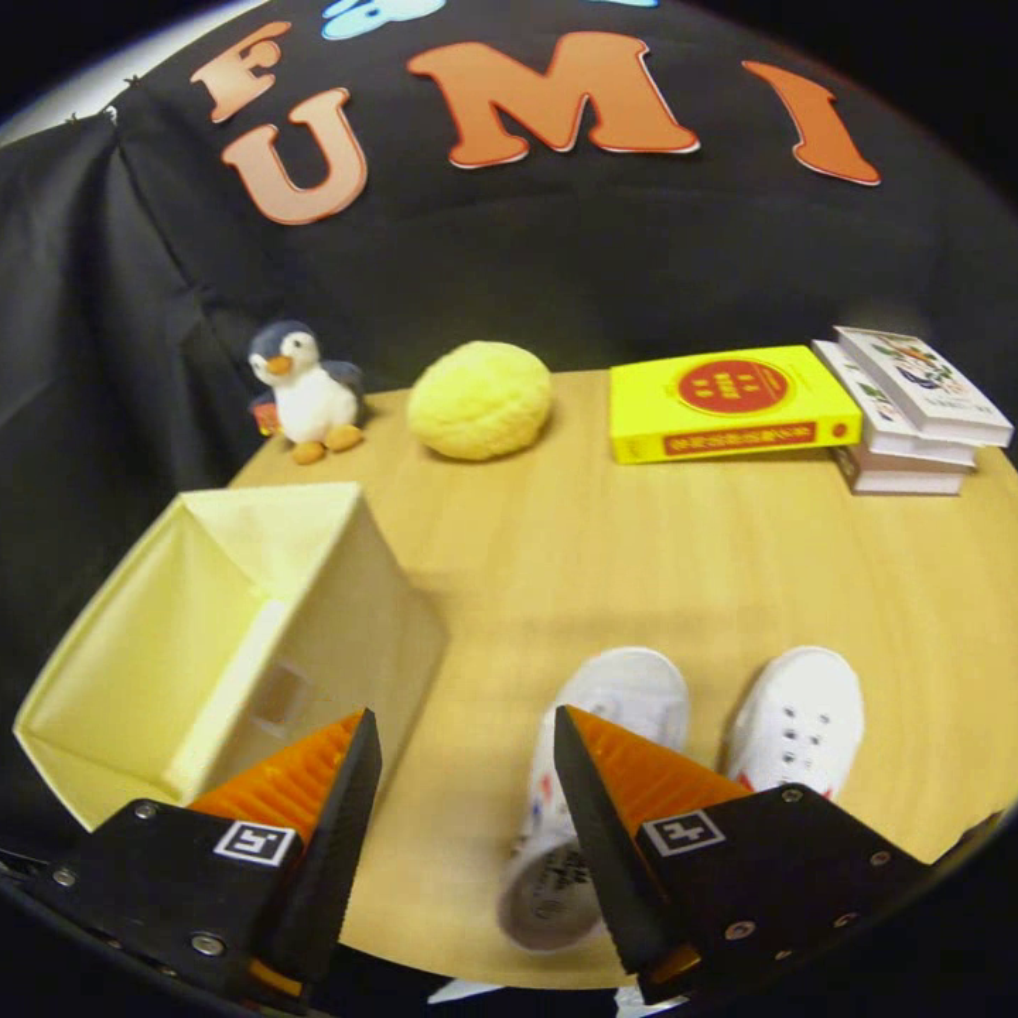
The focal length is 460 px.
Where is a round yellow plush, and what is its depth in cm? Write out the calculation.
Location: (477, 412)
Edges: (409, 400), (550, 400)
Span in pixels = 550 - 409 = 141 px
Real span ≈ 15.7 cm
Depth = focal length · real span / span in pixels = 460 · 15.7 / 141 = 51.2 cm
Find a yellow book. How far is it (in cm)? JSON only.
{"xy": [747, 400], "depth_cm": 40.4}
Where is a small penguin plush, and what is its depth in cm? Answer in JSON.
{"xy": [313, 383], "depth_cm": 60.0}
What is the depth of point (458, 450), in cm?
51.5
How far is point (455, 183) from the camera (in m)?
0.52
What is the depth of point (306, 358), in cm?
57.5
